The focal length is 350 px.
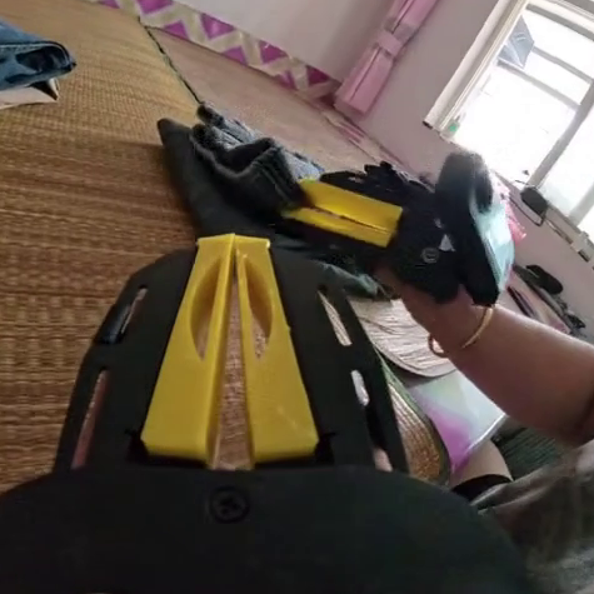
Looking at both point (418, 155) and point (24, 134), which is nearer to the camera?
point (24, 134)

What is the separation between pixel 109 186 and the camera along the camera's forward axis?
1.432ft

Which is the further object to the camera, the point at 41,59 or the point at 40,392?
the point at 41,59

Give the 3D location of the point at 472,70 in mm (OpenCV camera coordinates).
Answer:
(1515, -1745, 2336)

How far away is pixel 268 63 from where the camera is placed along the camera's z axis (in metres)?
2.588

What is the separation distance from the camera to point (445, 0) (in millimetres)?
2217

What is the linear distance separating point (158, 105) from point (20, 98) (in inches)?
15.32

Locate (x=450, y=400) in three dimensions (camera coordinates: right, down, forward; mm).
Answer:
(276, 190, 605)

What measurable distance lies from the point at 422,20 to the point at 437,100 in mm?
783

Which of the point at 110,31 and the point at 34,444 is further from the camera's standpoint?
the point at 110,31

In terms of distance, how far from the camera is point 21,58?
14.90 inches

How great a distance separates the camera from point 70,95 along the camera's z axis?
549mm

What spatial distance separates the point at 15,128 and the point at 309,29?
9.870 feet

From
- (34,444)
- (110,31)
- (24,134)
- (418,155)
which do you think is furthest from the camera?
(418,155)

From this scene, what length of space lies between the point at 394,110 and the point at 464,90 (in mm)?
638

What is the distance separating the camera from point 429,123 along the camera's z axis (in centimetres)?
261.4

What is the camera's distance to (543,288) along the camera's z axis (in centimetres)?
200.3

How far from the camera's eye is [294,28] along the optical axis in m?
2.444

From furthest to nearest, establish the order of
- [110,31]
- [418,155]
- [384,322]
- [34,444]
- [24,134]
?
[418,155], [110,31], [384,322], [24,134], [34,444]

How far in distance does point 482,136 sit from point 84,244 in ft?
9.719

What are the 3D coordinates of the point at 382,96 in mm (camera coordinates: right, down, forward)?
(820, -1742, 2808)

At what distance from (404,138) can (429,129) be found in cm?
23.1

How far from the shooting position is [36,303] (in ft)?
0.880
